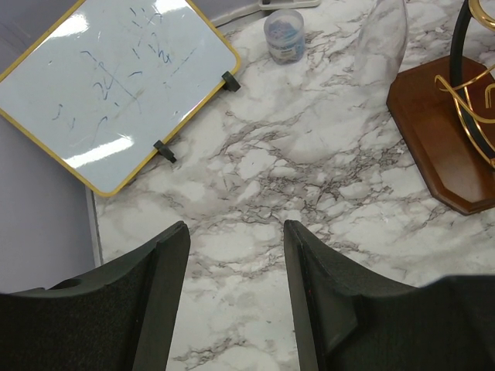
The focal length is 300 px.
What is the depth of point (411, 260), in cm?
37.5
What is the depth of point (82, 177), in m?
0.438
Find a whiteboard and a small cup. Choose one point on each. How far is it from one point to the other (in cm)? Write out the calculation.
Whiteboard: at (117, 86), depth ≈ 43.2 cm
Small cup: at (284, 35), depth ≈ 44.0 cm
Gap in the image plane ≈ 25.3 cm
Depth gap = 44.0 - 43.2 = 0.8 cm
Distance = sqrt(gap in the image plane^2 + depth gap^2) = sqrt(25.3^2 + 0.8^2) = 25.3 cm
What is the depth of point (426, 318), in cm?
3.7
